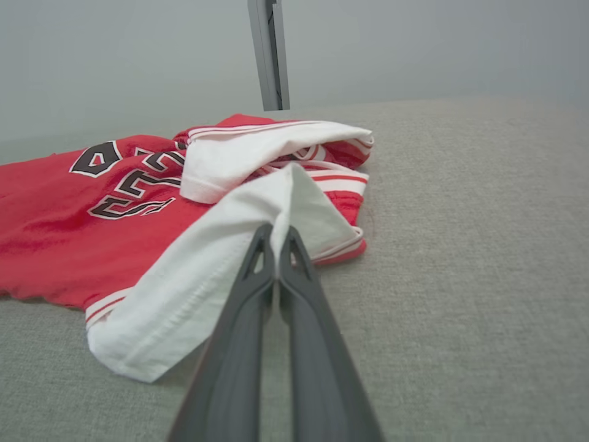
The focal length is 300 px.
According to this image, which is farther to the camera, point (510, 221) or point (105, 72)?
point (105, 72)

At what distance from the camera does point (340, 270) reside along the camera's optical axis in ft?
0.593

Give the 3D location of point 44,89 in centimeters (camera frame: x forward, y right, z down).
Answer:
(69.6, -62.3, -32.7)

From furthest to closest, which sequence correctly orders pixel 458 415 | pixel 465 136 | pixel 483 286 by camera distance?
pixel 465 136, pixel 483 286, pixel 458 415

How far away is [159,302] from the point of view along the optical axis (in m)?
0.125

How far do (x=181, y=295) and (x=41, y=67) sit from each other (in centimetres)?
87.2

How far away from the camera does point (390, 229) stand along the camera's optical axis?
0.202 meters

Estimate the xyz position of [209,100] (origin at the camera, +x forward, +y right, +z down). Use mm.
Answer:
(697, -200, -285)

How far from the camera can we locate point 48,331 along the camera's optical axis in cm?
16.5

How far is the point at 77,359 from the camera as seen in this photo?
0.153 metres

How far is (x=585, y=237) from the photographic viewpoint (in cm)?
18.9

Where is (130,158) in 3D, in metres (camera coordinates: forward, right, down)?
(0.240, -0.135, -0.052)

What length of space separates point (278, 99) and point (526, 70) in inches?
20.36

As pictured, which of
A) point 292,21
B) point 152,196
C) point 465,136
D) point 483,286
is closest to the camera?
point 483,286

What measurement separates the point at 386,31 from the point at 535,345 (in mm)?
630

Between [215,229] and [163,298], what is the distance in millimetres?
41

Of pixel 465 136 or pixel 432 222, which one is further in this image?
pixel 465 136

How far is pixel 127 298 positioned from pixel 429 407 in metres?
0.142

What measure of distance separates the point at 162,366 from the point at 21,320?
4.40 inches

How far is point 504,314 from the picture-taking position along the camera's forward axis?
155 mm

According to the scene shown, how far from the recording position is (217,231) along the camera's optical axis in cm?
11.3

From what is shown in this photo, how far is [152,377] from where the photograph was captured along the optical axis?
0.140 metres
